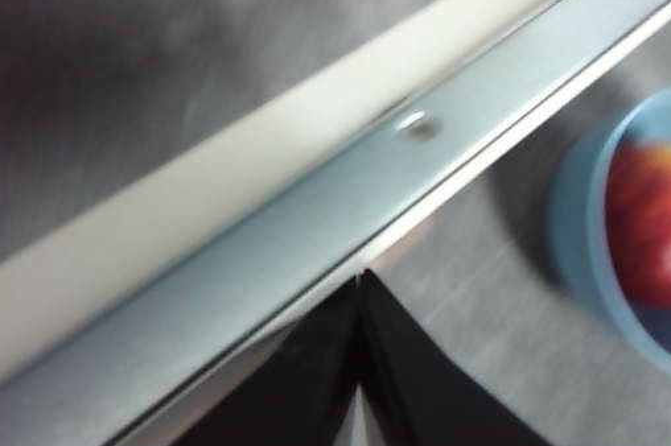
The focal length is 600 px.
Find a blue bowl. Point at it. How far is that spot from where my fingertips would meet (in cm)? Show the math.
Where the fingertips would meet: pixel (363, 285), depth: about 12.3 cm
Blue bowl: pixel (580, 222), depth: about 25.6 cm
Ahead = object depth - fingertip depth = 25.6 - 12.3 = 13.3 cm
Right of the fingertips: about 9.3 cm
Down from the fingertips: about 0.5 cm
Straight-line distance = sqrt(ahead^2 + right^2 + down^2) = sqrt(13.3^2 + 9.3^2 + 0.5^2) = 16.2 cm
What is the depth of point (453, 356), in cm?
26.8
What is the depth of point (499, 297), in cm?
28.3
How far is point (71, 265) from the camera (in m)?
0.128
